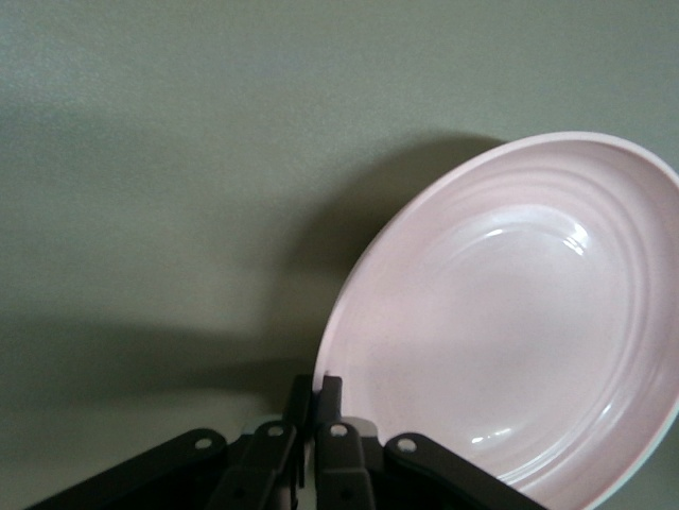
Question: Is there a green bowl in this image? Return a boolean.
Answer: false

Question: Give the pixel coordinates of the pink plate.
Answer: column 509, row 320

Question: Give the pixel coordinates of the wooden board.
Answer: I don't see any wooden board in this image.

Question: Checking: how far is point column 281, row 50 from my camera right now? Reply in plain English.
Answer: It's about 15.0 cm away.

